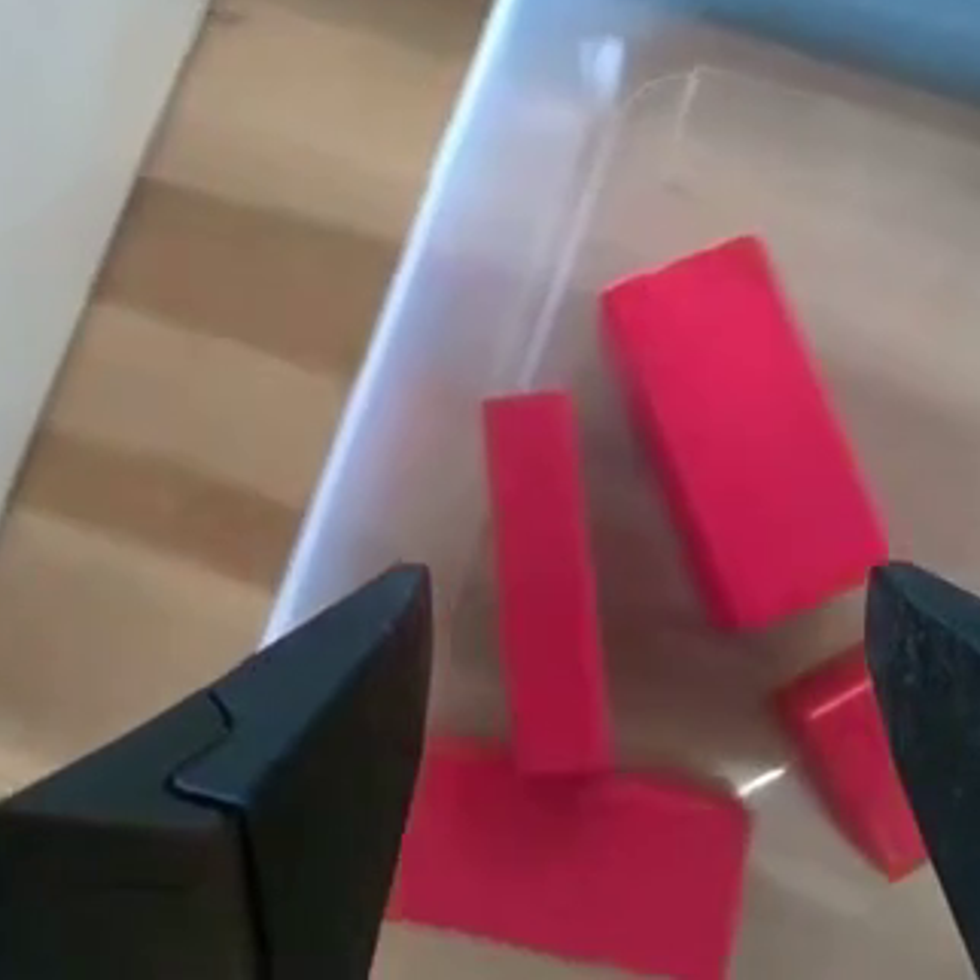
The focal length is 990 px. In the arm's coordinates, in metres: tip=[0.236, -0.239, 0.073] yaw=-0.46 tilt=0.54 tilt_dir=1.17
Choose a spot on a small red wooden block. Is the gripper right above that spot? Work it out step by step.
Small red wooden block: pixel (543, 567)
Where the gripper would land: (637, 607)
Error right in the picture ≈ -0.016 m
Error up in the picture ≈ 0.005 m
Picture right, in the arm's axes = (cos(yaw), sin(yaw)) = (cos(-0.46), sin(-0.46)) = (0.896, -0.444)
Picture up, in the arm's axes = (-sin(yaw), cos(yaw)) = (0.444, 0.896)
Move = error right × picture right + error up × picture up = -0.016 × (0.896, -0.444) + 0.005 × (0.444, 0.896) = (-0.012, 0.012) m
New position = tip + move = (0.236, -0.239) + (-0.012, 0.012) = (0.224, -0.227) m
Length of the move = √((-0.012)² + 0.012²) = 0.017 m
Lined up (within 0.02 m)? 0.017 < 0.02, so yes
